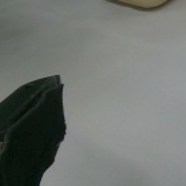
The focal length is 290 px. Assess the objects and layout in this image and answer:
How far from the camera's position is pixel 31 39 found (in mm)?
293

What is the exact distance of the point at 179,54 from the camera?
0.234 meters

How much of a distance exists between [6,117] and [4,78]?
0.619ft

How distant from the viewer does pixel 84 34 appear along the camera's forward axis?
28.3 cm

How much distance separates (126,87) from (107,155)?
5.9 centimetres

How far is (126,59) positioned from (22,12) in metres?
0.156

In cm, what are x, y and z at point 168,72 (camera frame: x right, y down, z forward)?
(5.8, -1.5, 21.9)

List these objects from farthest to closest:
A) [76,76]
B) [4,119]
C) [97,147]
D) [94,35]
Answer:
[94,35] → [76,76] → [97,147] → [4,119]

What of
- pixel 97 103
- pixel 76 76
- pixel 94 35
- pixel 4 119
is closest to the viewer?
pixel 4 119

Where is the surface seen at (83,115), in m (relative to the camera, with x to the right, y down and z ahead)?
(-0.005, 0.015, 0.205)

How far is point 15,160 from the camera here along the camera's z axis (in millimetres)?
72

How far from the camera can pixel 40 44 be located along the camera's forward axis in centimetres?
28.3

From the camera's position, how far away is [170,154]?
16.7 cm

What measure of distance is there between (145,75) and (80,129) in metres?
0.065

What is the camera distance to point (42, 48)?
27.7 cm

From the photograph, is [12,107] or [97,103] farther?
[97,103]

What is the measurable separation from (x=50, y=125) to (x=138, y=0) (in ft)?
0.765

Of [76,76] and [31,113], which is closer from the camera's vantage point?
[31,113]

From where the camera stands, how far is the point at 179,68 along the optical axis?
22.0 centimetres

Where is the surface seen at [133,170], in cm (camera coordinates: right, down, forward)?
(2.3, 4.4, 16.6)

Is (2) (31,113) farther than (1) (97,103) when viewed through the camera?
No

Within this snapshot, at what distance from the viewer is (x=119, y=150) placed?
7.01 inches
